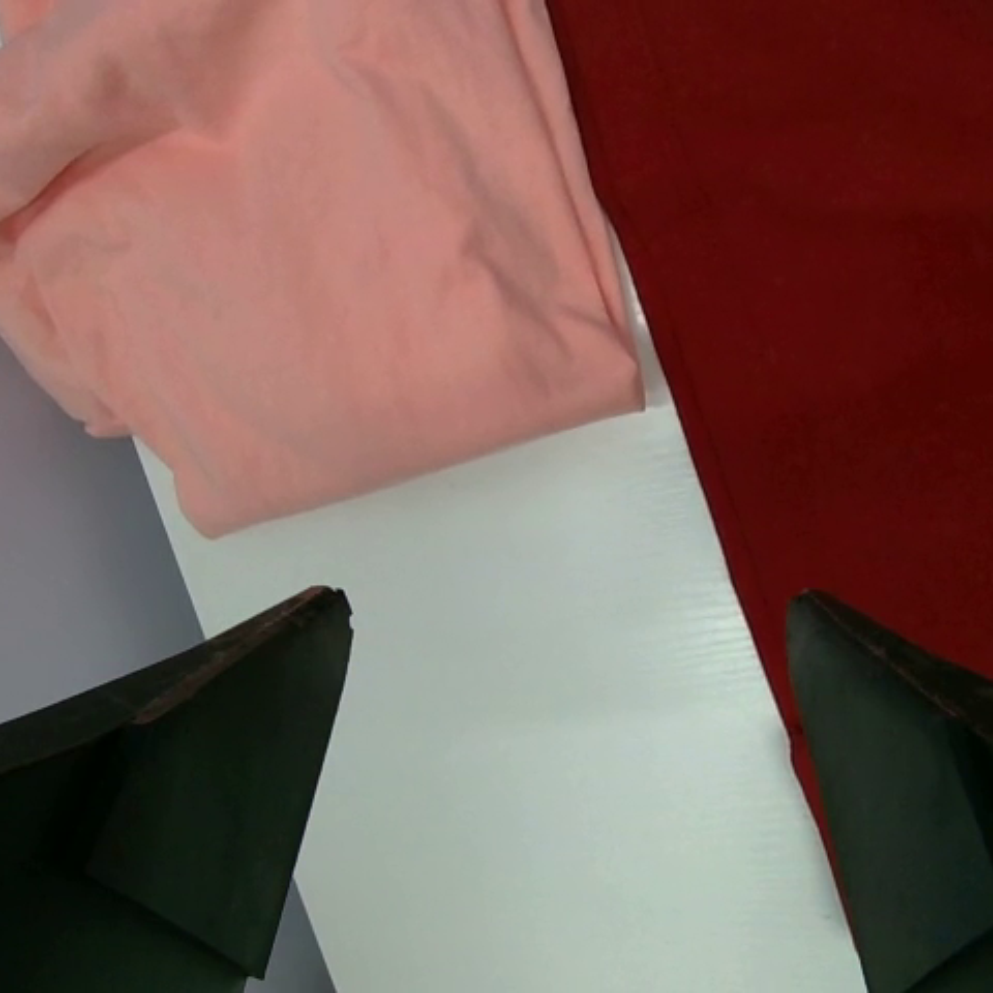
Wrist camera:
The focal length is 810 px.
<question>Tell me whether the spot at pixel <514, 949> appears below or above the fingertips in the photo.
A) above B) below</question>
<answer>B</answer>
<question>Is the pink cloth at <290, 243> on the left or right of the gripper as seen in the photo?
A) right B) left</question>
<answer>B</answer>
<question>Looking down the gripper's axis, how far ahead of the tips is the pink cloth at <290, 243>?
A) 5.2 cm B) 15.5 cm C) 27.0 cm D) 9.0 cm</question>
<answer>B</answer>
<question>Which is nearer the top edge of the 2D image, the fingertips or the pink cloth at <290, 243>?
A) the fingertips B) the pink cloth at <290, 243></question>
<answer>B</answer>
